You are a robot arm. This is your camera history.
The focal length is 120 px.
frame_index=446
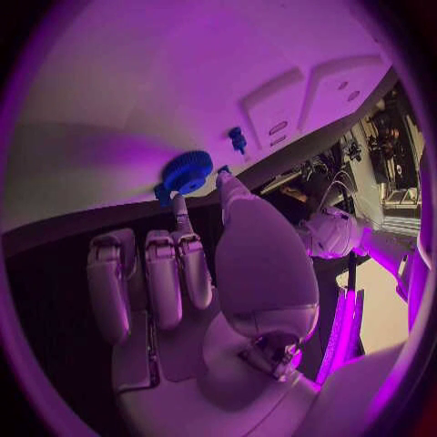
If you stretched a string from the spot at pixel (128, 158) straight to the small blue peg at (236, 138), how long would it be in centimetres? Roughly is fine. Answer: 10cm
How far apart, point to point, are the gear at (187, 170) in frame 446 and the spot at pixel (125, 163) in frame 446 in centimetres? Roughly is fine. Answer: 6cm
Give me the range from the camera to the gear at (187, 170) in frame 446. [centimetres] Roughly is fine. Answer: 12cm
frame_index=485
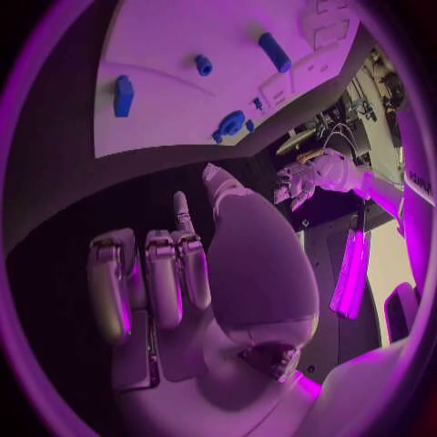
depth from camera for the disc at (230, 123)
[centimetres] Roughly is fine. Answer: 22cm
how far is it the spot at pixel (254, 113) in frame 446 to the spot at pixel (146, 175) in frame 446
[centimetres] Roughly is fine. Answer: 11cm
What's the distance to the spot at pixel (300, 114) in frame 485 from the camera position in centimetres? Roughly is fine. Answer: 36cm
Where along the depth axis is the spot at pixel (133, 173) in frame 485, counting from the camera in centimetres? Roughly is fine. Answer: 20cm
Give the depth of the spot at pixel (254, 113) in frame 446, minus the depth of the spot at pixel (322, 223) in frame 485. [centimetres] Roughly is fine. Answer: -204cm
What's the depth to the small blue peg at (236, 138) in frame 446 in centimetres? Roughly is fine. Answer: 11cm
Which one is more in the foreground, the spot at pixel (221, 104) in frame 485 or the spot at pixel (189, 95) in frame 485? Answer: the spot at pixel (189, 95) in frame 485
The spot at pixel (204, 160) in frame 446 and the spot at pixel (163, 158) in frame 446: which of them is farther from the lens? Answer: the spot at pixel (204, 160) in frame 446
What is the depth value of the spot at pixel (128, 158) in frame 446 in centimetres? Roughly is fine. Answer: 7cm
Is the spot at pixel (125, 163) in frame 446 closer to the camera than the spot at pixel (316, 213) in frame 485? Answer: yes
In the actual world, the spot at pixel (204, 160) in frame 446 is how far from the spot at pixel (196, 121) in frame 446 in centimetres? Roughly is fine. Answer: 4cm
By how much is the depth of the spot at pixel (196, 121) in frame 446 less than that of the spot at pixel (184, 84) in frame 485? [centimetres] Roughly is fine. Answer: 2cm
